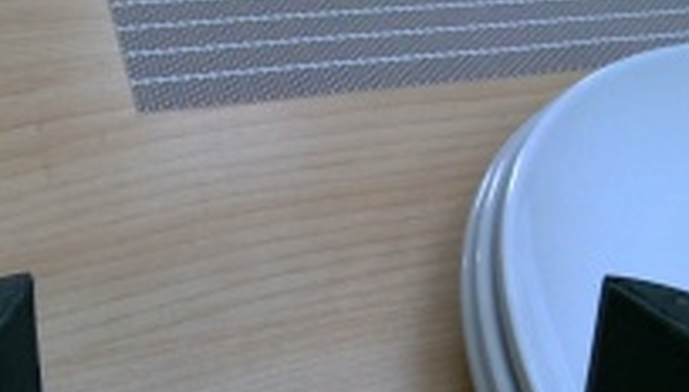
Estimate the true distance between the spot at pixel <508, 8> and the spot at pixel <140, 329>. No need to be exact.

7 in

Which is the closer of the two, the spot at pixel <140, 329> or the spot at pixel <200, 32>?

the spot at pixel <140, 329>

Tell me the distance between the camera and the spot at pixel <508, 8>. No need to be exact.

11 in

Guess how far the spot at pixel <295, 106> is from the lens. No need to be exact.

9 in

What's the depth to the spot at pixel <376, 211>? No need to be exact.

8 in

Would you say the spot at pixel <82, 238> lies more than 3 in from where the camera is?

yes

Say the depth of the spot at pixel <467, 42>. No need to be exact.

10 in

